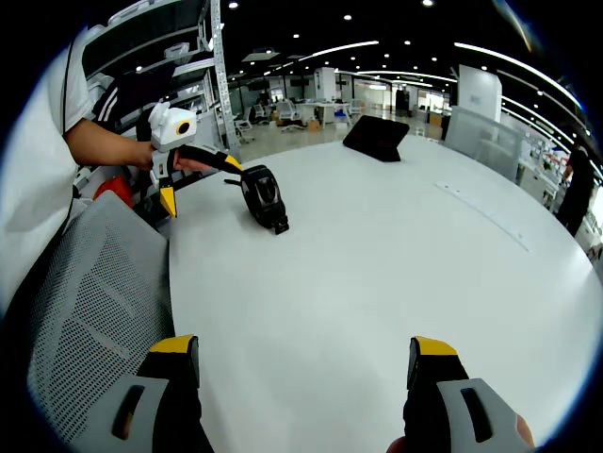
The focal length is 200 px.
[request] farther from camera: the point at (349, 177) or the point at (412, 193)?
[reply] point at (349, 177)
[request] depth from camera for the point at (203, 246)
[millimeters] Just the number.
[reply] 287
[request] 100mm — is the point at (297, 260) closer than that to the camera?
[reply] no
[request] Tell me the distance from the viewpoint to the point at (320, 395). [millimeters] Just the number.
[reply] 132
[request] depth from camera for the point at (355, 91)
[millimeters] Just the number.
[reply] 4228
[request] Report the depth value at the point at (398, 95). [millimeters] Just the number.
[reply] 4088
